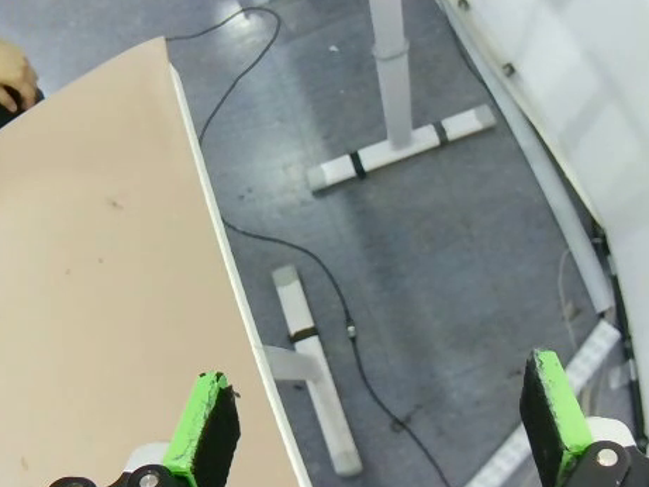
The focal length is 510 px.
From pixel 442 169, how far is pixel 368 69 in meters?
0.363

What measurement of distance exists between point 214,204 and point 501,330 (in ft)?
3.054

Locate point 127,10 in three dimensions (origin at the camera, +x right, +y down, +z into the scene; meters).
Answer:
(-0.710, -0.838, 1.612)

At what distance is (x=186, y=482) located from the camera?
0.302ft

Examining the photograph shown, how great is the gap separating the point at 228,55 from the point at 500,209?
35.17 inches

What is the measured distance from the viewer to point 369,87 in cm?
134.2

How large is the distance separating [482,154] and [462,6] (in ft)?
1.415

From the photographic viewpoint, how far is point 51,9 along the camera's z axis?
1691mm

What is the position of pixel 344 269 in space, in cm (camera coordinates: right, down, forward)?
(4.7, 6.2, 121.7)

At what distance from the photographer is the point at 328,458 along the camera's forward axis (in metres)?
1.104

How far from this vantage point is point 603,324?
41.16 inches

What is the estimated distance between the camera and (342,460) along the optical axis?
1.068m

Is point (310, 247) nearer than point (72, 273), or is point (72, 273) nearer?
point (72, 273)

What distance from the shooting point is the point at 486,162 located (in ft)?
4.040

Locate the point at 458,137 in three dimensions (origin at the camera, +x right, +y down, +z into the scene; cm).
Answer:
(34.3, -27.2, 125.8)

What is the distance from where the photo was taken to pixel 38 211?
389 mm

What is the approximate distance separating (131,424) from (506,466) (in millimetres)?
936

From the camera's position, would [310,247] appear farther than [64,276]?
Yes

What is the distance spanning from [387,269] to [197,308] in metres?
0.883

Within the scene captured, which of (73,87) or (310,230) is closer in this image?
(73,87)

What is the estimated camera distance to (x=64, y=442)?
1.109 ft
